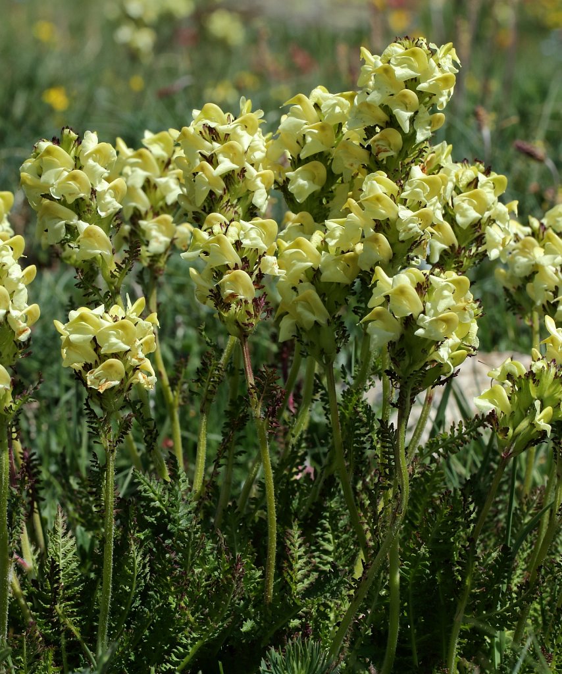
### How far does the flower cluster at (312, 284) extend at its longest (meters)?
0.049

### length the green stem at (387, 538) please
I need it in meters.
0.086

### In the actual world, the yellow flower at (306, 180) is how far from the green stem at (387, 538) (meters)?
0.130

### check: width of the flower cluster at (312, 284) < 0.01 m?
no

### Any idea how wide the green stem at (387, 538) is (meters)?
0.003

